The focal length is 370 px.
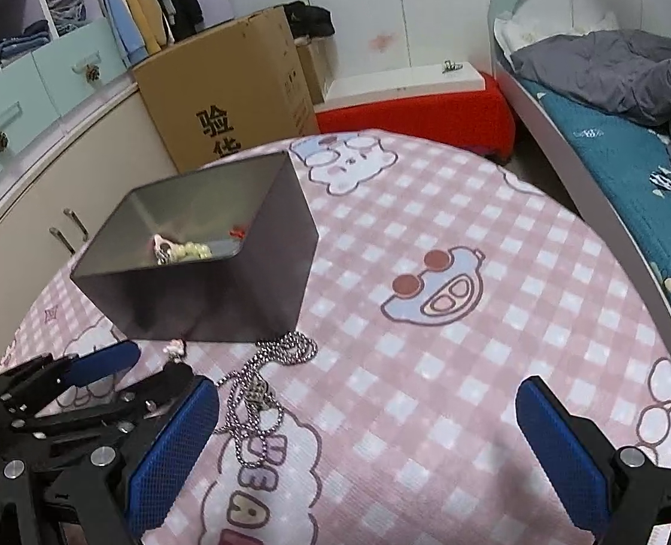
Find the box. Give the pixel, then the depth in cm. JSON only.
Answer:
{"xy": [223, 299], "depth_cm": 18.1}

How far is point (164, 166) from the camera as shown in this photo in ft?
3.670

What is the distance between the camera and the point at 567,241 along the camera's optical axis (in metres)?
0.199

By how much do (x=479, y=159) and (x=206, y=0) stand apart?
157.8 cm

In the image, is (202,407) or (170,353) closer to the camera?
(202,407)

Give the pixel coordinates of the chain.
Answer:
(259, 389)

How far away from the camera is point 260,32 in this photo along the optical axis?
2.781 feet

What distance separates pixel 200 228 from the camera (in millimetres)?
277

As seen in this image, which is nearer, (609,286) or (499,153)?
(609,286)

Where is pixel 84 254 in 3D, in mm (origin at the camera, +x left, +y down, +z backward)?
(173, -13, -211)

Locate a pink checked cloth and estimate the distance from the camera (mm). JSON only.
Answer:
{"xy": [427, 365], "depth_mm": 172}

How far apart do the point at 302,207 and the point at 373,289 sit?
0.226ft

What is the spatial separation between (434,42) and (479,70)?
243 mm

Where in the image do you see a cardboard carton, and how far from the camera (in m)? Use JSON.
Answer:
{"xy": [229, 90], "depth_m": 0.950}

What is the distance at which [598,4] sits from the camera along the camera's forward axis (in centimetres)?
100.6

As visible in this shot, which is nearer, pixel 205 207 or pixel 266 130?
pixel 205 207

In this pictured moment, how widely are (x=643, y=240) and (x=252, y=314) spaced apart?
0.693 meters

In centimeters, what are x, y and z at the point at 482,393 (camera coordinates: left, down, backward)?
(-6.7, 5.6, -15.4)

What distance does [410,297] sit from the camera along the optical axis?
203 millimetres

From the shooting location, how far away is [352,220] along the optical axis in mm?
261

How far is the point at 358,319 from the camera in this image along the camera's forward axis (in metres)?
0.202

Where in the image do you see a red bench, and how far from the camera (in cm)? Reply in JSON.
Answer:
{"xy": [415, 108], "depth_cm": 127.1}
